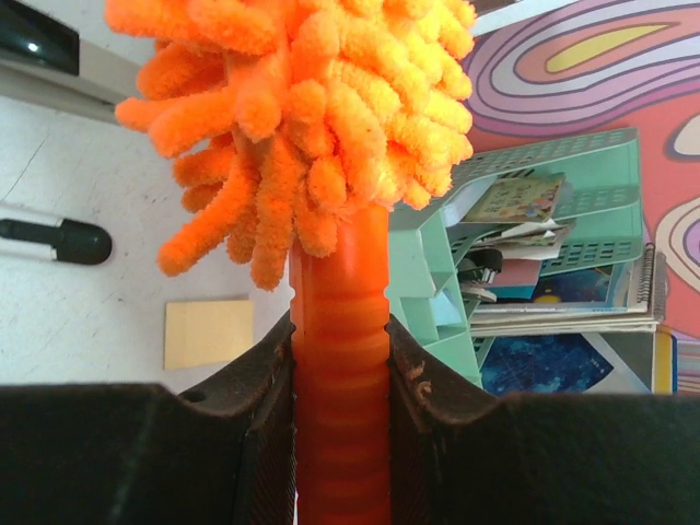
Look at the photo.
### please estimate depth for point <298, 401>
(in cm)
10.0 centimetres

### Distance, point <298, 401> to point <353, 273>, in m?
0.032 metres

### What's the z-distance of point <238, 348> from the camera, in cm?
37.1 centimetres

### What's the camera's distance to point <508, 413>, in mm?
35 millimetres

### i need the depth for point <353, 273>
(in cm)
9.9 centimetres

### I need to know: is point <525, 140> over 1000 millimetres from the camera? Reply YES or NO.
NO

